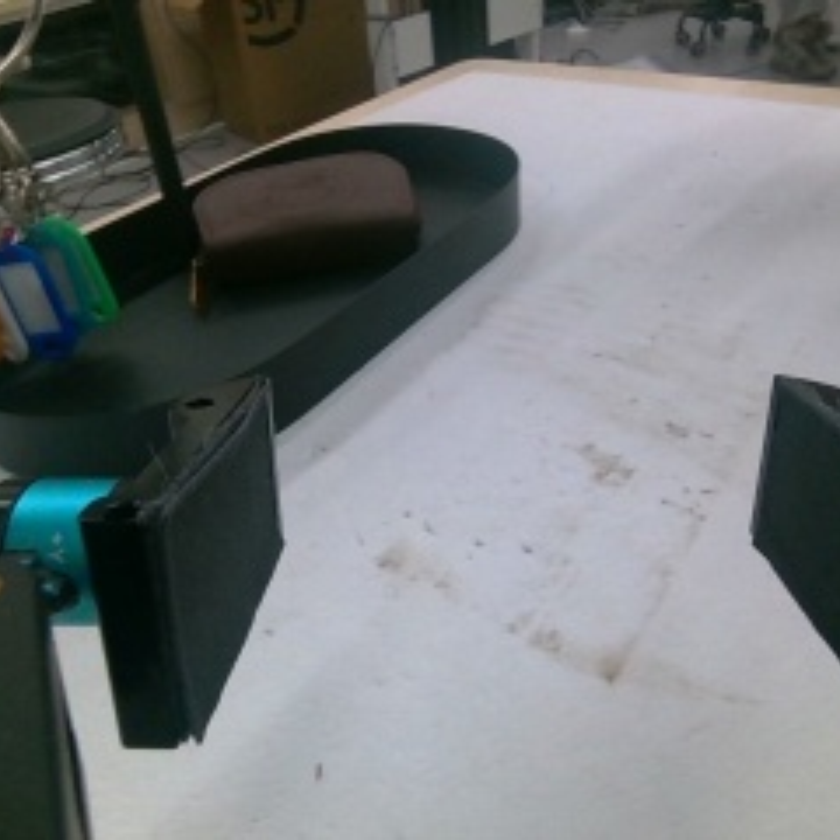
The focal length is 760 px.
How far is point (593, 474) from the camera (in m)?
0.244
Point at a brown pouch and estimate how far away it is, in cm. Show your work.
Position in the image: (313, 218)
Edge pixels: (202, 245), (413, 194)
Span in the image = √((413 − 202)² + (245 − 194)²) = 217 px
Real span ≈ 10.2 cm
Distance from the camera = focal length × real span ÷ span in the image = 760 × 10.2 ÷ 217 = 35.7 cm
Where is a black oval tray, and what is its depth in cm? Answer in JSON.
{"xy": [68, 418], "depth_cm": 23.7}
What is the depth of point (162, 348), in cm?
32.5
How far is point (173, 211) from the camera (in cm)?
37.3
